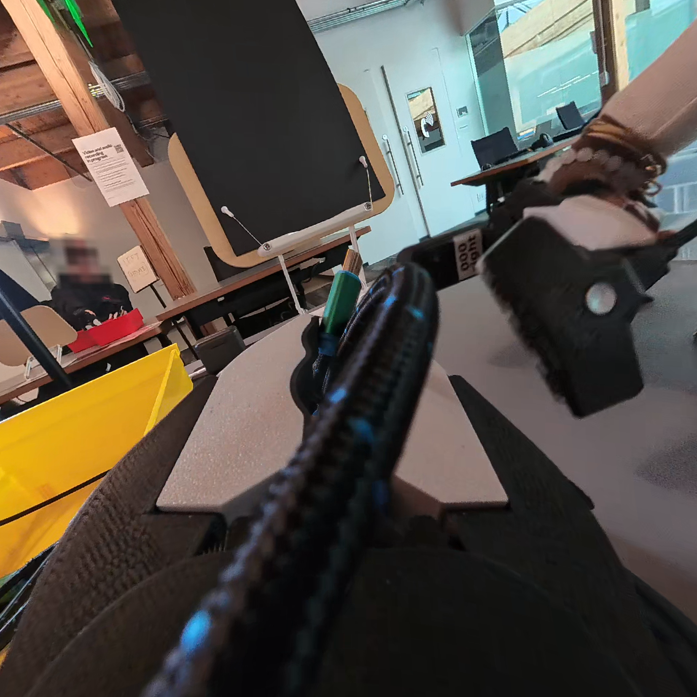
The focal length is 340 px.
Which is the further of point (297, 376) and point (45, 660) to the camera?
point (297, 376)

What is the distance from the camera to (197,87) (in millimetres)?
527

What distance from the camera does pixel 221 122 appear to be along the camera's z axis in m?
0.53

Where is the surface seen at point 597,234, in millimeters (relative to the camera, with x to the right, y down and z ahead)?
(119, -54, 166)

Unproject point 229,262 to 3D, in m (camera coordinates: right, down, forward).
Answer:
(-0.194, -0.140, 0.543)

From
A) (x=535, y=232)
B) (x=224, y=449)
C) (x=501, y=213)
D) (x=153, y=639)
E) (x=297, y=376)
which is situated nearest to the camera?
(x=153, y=639)

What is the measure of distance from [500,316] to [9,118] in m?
5.11

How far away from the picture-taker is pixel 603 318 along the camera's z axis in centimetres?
14.8

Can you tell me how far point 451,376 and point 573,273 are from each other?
90 millimetres

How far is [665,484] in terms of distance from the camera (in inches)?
6.53

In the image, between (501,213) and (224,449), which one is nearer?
(224,449)

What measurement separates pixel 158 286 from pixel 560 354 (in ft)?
16.36

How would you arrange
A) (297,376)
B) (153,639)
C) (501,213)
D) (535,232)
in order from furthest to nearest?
(501,213), (535,232), (297,376), (153,639)

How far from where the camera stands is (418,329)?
2.90 inches

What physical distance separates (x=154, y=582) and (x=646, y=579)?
176 mm

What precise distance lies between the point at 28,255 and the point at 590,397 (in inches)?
248.74

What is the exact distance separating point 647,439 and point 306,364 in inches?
7.85

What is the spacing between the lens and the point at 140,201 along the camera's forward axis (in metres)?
2.37

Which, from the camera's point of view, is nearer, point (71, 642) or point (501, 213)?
point (71, 642)

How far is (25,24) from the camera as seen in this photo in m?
1.94

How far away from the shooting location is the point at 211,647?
1.68 inches

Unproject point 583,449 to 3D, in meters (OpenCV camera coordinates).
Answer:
(0.133, 0.057, 0.198)

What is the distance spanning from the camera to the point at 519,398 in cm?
25.5
